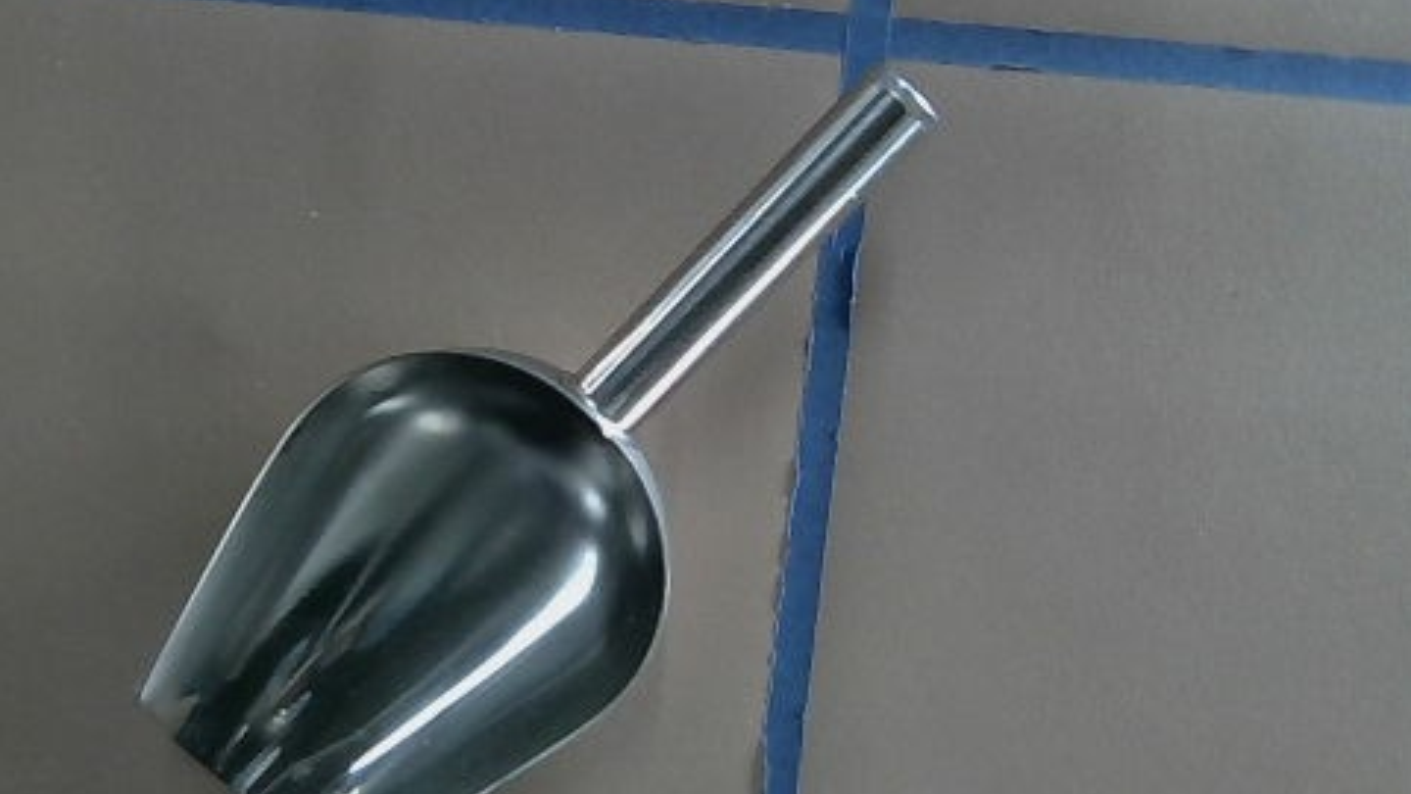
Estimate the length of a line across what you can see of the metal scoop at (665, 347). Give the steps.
Physical span ~ 23.5 cm
Endpoints: (230, 783), (918, 95)
Span in the image = sqrt((918 - 230)**2 + (783 - 95)**2) = 973 px
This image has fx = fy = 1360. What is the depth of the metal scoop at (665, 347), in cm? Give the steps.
Depth = focal length * physical span / span in the image = 1360 * 23.5 / 973 = 32.8 cm
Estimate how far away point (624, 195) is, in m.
0.341
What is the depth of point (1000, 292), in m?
0.336
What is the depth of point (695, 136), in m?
0.339
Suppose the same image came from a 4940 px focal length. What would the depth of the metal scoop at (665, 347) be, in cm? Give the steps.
Depth = focal length * physical span / span in the image = 4940 * 23.5 / 973 = 119.3 cm
